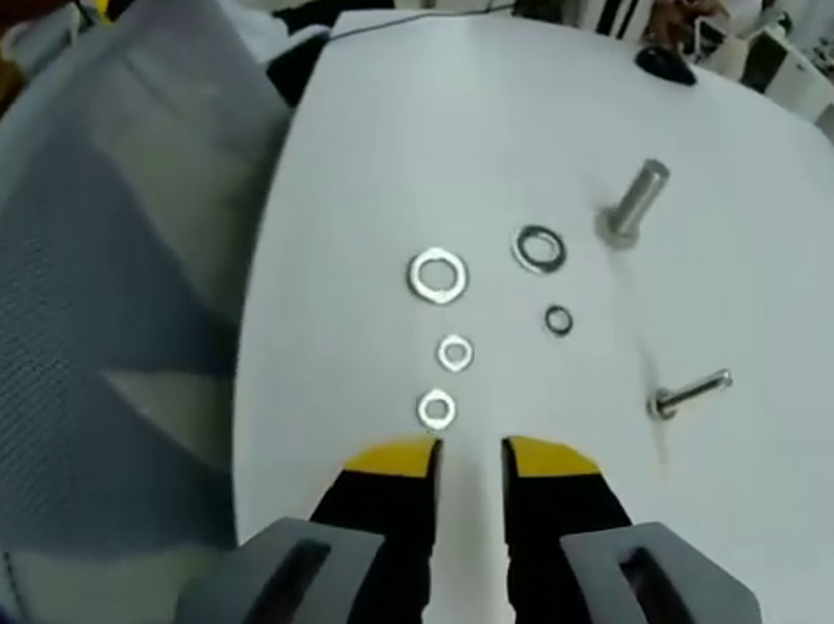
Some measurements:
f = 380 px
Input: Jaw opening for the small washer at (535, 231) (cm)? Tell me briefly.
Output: To grasp the small washer at (535, 231), the gripper must open about 3.4 centimetres.
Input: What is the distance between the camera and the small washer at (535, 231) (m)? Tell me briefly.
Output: The small washer at (535, 231) appears at a camera distance of 0.238 metres.
